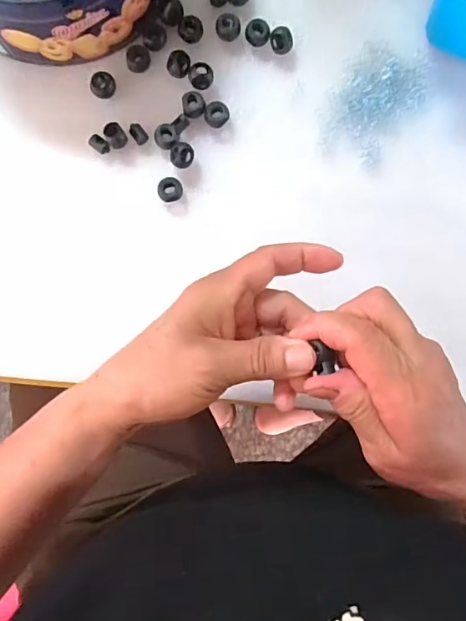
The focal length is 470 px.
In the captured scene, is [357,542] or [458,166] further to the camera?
[357,542]

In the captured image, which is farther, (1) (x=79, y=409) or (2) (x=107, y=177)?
(2) (x=107, y=177)

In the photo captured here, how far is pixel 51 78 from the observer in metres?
0.321

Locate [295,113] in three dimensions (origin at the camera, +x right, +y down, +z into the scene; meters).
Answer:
(0.046, -0.146, 0.353)

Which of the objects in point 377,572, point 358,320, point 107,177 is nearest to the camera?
point 358,320

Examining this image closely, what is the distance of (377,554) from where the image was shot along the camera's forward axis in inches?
17.68

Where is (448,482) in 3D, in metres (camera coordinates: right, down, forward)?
(0.111, 0.088, 0.243)

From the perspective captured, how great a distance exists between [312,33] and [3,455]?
1.160ft

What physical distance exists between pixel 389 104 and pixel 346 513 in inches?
14.57

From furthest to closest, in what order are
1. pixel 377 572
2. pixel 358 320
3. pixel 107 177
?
1. pixel 377 572
2. pixel 107 177
3. pixel 358 320

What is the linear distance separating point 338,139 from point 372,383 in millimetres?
206

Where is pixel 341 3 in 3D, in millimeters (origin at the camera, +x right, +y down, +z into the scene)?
(81, -230, 355)

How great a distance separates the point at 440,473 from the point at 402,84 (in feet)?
0.908

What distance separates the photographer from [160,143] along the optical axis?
1.120 ft

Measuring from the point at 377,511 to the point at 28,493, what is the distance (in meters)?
0.340

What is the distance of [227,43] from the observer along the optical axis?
0.349m

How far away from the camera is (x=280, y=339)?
24.5cm

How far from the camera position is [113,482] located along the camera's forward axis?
0.402 meters

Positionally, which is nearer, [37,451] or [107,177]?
[37,451]

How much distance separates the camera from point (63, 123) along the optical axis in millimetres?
335

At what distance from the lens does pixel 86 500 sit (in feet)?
1.241

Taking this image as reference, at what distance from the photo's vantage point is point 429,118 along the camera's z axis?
1.162 ft

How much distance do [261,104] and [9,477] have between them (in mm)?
298
